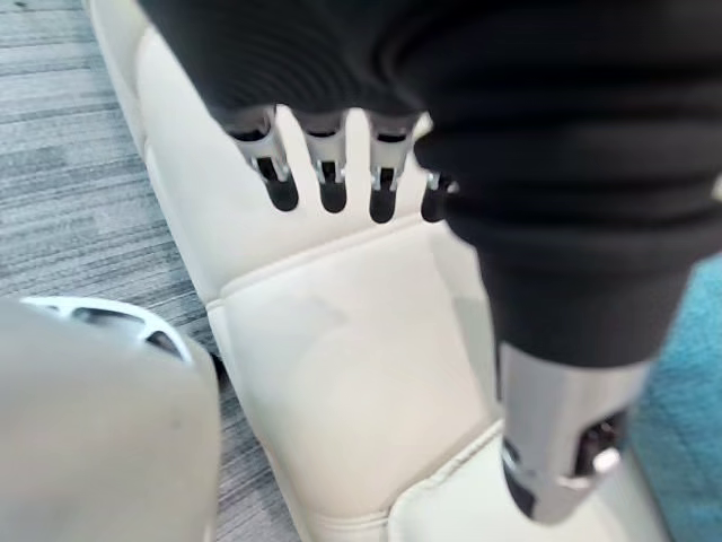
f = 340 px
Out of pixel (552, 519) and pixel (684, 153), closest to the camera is pixel (684, 153).
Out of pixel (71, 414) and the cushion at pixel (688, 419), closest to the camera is pixel (71, 414).
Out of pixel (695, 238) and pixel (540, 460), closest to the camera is pixel (695, 238).
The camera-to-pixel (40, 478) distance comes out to 15.7 centimetres.
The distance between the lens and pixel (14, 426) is 15.4 centimetres.
